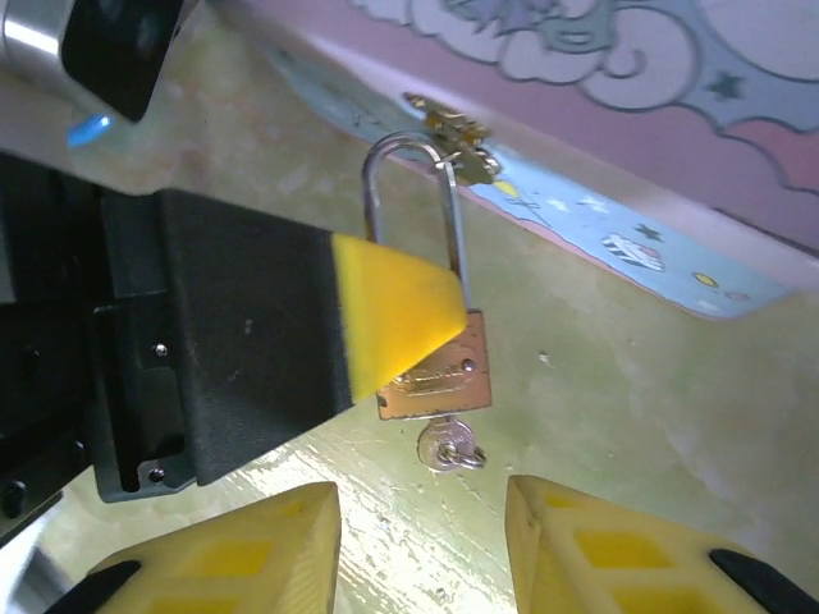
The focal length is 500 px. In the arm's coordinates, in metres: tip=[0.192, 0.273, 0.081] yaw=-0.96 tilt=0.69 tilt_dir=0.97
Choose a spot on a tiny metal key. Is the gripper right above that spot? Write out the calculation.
Tiny metal key: pixel (448, 448)
Spot straight below the gripper: (468, 473)
Error right in the image ≈ -0.004 m
Error up in the image ≈ 0.008 m
Image right, in the arm's axes = (cos(yaw), sin(yaw)) = (cos(-0.96), sin(-0.96)) = (0.574, -0.819)
Image up, in the arm's axes = (-sin(yaw), cos(yaw)) = (0.819, 0.574)
Move = error right * image right + error up * image up = -0.004 * (0.574, -0.819) + 0.008 * (0.819, 0.574) = (0.004, 0.008) m
Goal = tip + move = (0.192, 0.273) + (0.004, 0.008) = (0.196, 0.281) m
Length of the move = sqrt(0.004^2 + 0.008^2) = 0.009 m
Lined up (within 0.02 m)? 0.009 < 0.02, so yes
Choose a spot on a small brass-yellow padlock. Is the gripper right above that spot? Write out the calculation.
Small brass-yellow padlock: pixel (439, 381)
Spot straight below the gripper: (468, 473)
Error right in the image ≈ -0.004 m
Error up in the image ≈ 0.025 m
Image right, in the arm's axes = (cos(yaw), sin(yaw)) = (cos(-0.96), sin(-0.96)) = (0.574, -0.819)
Image up, in the arm's axes = (-sin(yaw), cos(yaw)) = (0.819, 0.574)
Move = error right * image right + error up * image up = -0.004 * (0.574, -0.819) + 0.025 * (0.819, 0.574) = (0.018, 0.018) m
Goal = tip + move = (0.192, 0.273) + (0.018, 0.018) = (0.210, 0.291) m
Length of the move = sqrt(0.018^2 + 0.018^2) = 0.025 m
Lined up (within 0.02 m)? 0.025 >= 0.02, so no
